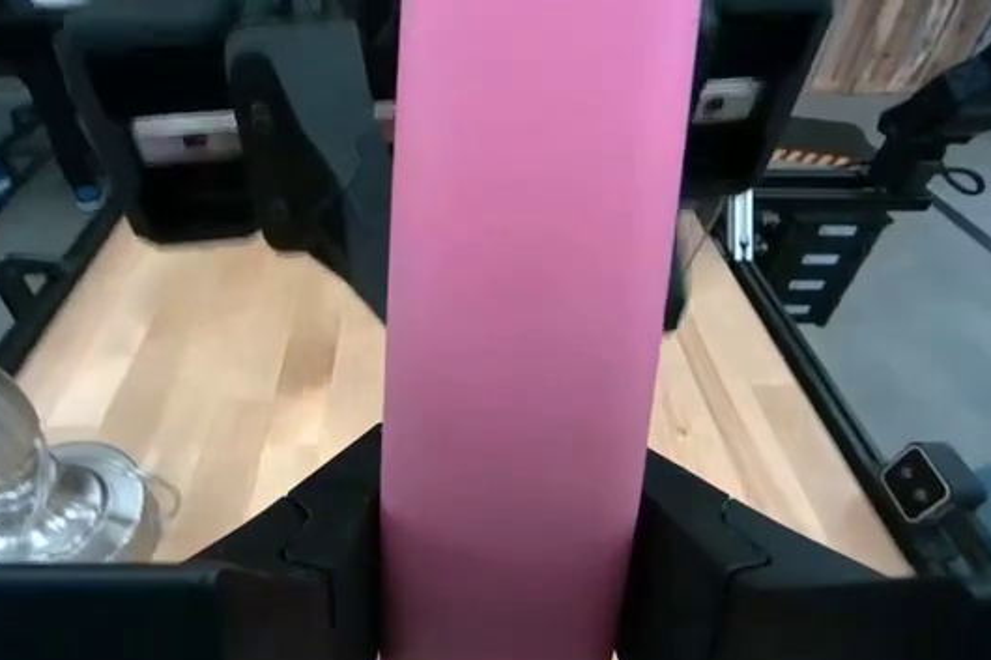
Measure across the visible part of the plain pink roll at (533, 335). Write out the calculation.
Actual size ≈ 2.9 cm
Edges: (389, 328), (656, 342)
Size in the image = sqrt((656 - 389)^2 + (342 - 328)^2) = 267 px
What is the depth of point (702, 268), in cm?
68.0
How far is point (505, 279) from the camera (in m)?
0.063
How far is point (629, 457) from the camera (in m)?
0.069
